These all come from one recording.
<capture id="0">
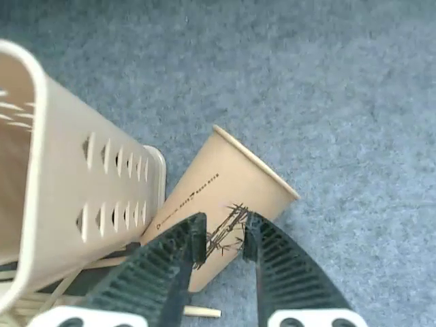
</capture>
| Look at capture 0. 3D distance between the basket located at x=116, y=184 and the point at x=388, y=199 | 20.0 cm |
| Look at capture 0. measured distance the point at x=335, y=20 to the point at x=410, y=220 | 17.1 cm |
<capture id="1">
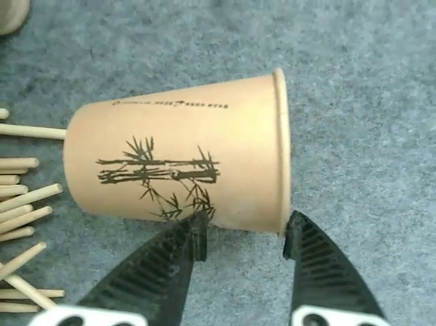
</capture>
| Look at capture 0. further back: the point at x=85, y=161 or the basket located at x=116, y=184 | the basket located at x=116, y=184 |
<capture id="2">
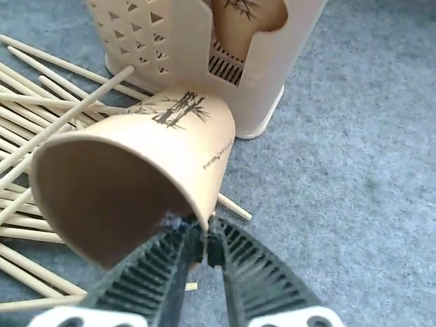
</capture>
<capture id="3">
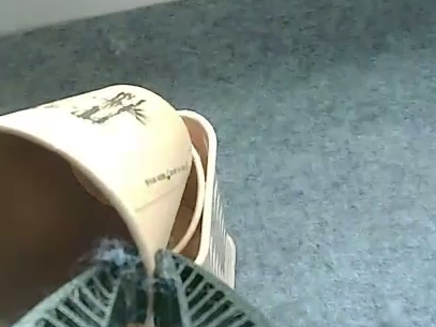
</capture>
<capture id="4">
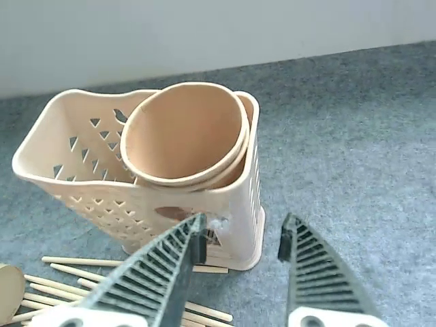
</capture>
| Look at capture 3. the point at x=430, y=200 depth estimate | 34.5 cm |
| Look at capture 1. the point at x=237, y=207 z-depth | 12.7 cm |
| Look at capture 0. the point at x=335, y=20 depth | 25.5 cm |
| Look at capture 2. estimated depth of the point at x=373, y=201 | 24.2 cm |
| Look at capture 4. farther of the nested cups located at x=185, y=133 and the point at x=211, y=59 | the point at x=211, y=59 |
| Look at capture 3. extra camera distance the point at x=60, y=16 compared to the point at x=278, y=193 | 9.3 cm |
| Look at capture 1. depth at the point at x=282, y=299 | 19.6 cm |
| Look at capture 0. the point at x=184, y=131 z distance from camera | 24.7 cm |
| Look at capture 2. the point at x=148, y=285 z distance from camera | 8.8 cm |
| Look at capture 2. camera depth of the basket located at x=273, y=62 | 16.5 cm |
